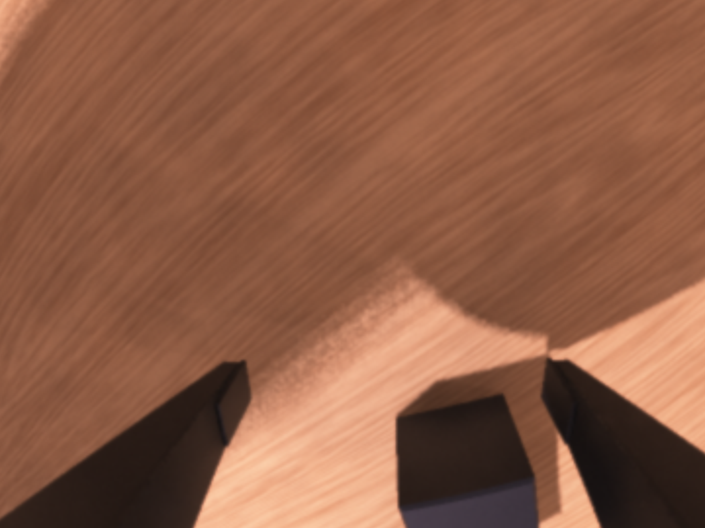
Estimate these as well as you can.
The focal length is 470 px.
depth from camera for the block at <470, 513>
Report lengths in inches. Answer in a sentence.
=> Along the camera's viewing axis, the block at <470, 513> is 3.6in out.
depth from camera for the spot at <14, 280>
Report lengths in inches. Answer in a sentence.
=> Along the camera's viewing axis, the spot at <14, 280> is 4.8in out.
depth from camera for the spot at <384, 67>
Report lengths in inches. Answer in a sentence.
=> Along the camera's viewing axis, the spot at <384, 67> is 3.9in out.
